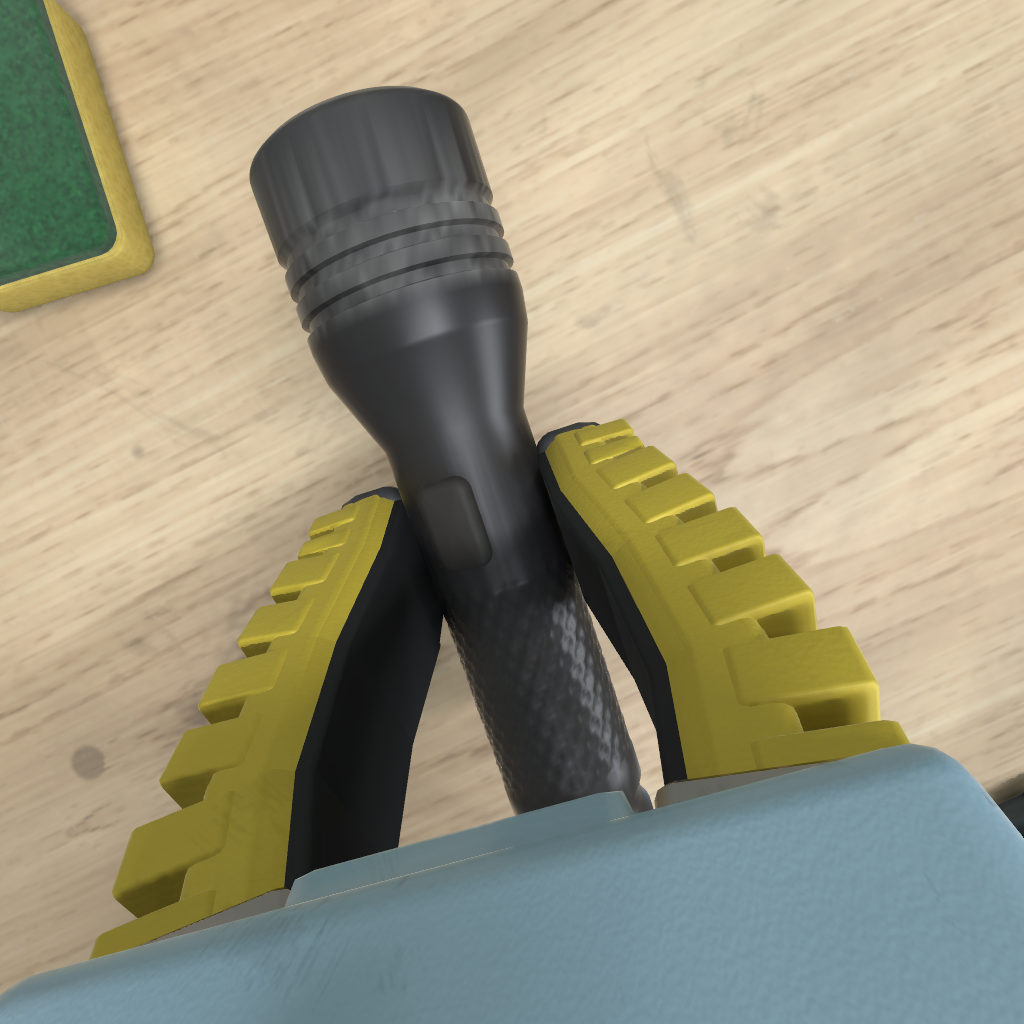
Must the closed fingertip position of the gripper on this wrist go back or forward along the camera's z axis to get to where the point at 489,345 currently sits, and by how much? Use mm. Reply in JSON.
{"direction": "back", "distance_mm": 22}

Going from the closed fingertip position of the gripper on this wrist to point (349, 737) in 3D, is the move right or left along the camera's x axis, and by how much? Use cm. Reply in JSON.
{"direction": "left", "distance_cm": 1.8}

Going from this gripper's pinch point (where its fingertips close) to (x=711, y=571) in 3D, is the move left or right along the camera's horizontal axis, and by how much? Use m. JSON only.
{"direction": "right", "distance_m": 0.031}

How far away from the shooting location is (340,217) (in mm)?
111

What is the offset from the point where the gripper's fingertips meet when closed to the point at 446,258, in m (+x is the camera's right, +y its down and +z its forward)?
(-0.006, -0.047, -0.028)

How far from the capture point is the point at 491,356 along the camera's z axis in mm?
119

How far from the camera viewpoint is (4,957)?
0.268 meters

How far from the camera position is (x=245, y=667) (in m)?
0.098

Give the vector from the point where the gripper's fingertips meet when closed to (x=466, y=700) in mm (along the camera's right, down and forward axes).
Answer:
(-13, 71, 119)

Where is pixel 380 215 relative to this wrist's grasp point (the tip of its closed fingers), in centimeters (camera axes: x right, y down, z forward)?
(-1.7, -5.3, -3.0)

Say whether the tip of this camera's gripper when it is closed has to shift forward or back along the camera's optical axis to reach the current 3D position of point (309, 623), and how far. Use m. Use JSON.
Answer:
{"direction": "back", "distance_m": 0.037}

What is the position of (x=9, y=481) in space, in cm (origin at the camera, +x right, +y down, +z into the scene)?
(-19.5, -1.2, 25.5)

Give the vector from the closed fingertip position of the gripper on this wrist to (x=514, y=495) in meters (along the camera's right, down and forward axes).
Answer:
(0.005, -0.006, -0.016)

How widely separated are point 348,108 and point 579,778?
0.419 feet

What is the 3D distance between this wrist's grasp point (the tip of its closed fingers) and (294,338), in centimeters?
15.1

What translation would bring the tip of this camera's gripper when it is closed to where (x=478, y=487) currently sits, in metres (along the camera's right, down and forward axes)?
(-0.001, -0.008, -0.018)

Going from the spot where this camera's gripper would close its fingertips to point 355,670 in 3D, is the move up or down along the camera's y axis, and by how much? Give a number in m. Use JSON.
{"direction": "down", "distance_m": 0.021}

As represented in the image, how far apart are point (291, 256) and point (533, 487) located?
0.062 m

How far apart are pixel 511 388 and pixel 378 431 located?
27mm

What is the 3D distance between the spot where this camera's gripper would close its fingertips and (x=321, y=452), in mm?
134
